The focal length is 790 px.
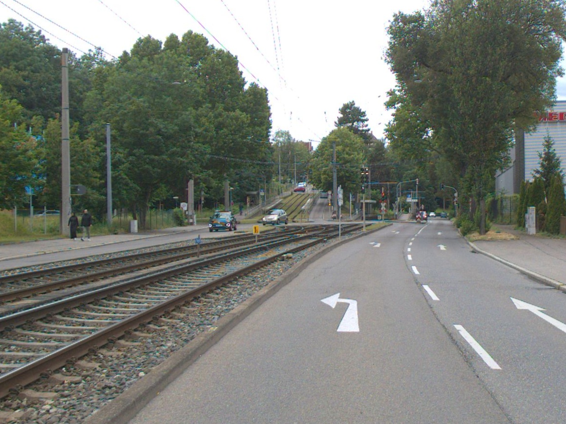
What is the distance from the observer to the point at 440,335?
972 centimetres

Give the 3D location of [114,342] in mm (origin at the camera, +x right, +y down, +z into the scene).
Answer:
(-1939, 1445, 9429)

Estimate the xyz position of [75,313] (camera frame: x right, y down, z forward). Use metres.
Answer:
(-3.05, 1.44, 12.08)

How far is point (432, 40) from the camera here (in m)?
47.5

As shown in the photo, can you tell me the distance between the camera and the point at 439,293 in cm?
1444

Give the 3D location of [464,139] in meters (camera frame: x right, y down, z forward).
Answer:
(9.85, -3.76, 42.31)

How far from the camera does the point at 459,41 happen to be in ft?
138

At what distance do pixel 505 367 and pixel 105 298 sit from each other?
820 centimetres

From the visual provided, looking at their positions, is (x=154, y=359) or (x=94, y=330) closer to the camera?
(x=154, y=359)

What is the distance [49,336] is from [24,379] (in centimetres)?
290

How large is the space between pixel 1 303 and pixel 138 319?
423 cm

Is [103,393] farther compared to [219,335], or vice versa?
[219,335]

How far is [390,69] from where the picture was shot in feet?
156

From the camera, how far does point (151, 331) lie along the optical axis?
405 inches

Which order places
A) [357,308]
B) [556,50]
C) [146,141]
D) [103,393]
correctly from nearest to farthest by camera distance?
[103,393]
[357,308]
[556,50]
[146,141]

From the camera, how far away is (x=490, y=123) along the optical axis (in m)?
41.4

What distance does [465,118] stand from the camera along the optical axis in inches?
1688

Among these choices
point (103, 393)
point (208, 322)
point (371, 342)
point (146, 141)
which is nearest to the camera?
point (103, 393)

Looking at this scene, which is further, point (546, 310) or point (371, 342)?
point (546, 310)

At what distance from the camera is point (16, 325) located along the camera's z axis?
1049 centimetres

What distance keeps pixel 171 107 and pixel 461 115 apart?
101 feet

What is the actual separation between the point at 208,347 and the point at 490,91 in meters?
35.2

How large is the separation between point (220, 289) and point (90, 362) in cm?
727
